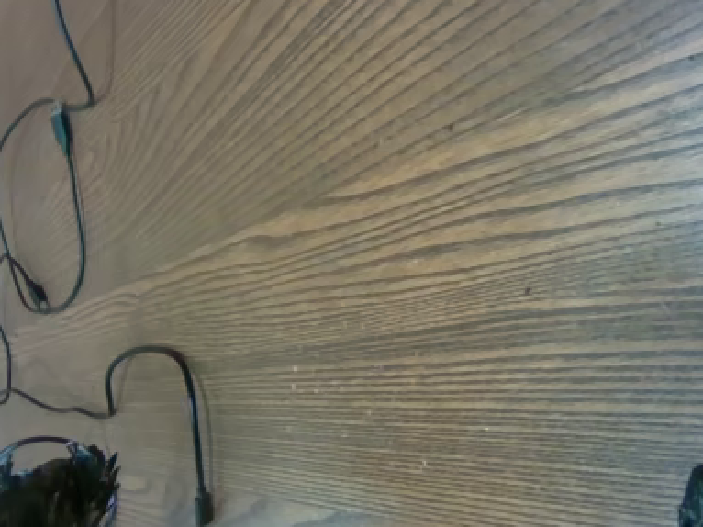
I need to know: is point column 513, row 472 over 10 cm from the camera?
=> Yes.
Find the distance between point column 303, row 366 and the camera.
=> About 33.0 cm.
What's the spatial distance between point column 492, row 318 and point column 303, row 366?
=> About 13.2 cm.
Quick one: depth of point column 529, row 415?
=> About 22.5 cm.
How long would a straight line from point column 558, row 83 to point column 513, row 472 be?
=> About 15.0 cm.
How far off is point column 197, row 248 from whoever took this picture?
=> About 40.6 cm.
